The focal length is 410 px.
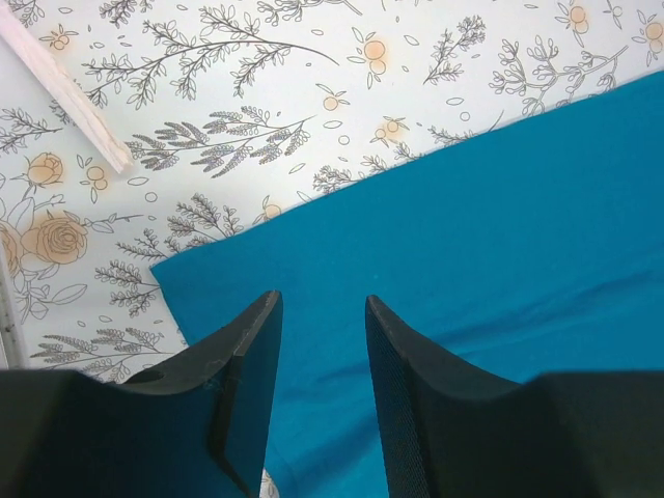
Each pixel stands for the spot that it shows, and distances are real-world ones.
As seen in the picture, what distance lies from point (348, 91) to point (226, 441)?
0.710ft

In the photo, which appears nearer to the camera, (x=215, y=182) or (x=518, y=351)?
(x=215, y=182)

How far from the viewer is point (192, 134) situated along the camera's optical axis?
0.758 ft

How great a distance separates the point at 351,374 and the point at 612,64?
0.266 metres

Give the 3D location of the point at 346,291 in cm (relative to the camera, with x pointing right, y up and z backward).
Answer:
(1.4, -2.4, -25.1)

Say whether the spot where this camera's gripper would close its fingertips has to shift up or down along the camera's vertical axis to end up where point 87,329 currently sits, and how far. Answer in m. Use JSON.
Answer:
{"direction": "down", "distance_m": 0.026}

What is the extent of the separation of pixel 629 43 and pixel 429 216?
18.0cm

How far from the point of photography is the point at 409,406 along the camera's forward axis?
0.069 meters

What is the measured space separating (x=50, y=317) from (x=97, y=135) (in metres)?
0.107

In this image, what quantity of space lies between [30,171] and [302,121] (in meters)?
0.153

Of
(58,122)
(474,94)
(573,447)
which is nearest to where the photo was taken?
(573,447)

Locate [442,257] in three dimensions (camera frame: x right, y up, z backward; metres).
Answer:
(0.075, -0.003, -0.259)

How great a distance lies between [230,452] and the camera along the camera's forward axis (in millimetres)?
75

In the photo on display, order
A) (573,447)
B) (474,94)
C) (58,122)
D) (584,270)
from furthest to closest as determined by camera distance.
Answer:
(584,270), (474,94), (58,122), (573,447)

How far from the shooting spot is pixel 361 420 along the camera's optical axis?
10.12 inches

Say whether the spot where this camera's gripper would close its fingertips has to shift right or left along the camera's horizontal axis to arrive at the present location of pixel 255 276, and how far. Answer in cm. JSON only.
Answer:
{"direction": "left", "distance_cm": 3.9}

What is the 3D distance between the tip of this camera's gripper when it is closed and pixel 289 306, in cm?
10.0

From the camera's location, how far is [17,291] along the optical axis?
22.3cm

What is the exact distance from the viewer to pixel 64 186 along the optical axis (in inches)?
8.79

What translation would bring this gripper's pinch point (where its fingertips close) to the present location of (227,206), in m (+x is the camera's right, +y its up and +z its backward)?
(-0.055, 0.045, -0.087)

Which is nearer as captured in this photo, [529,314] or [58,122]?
[58,122]

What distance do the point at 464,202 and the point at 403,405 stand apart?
0.207 metres

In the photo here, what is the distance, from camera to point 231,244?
23.9 centimetres

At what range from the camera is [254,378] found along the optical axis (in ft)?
0.321

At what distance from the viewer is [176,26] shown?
226 millimetres

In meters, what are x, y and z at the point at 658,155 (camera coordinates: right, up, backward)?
(0.231, 0.067, -0.277)

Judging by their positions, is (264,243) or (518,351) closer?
(264,243)
